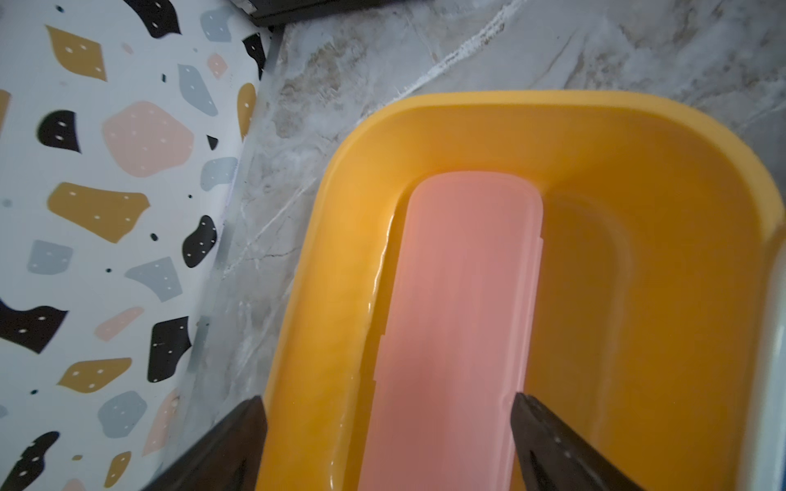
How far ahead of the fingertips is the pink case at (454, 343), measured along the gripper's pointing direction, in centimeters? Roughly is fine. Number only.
5
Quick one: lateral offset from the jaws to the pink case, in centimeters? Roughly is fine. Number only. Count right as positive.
4
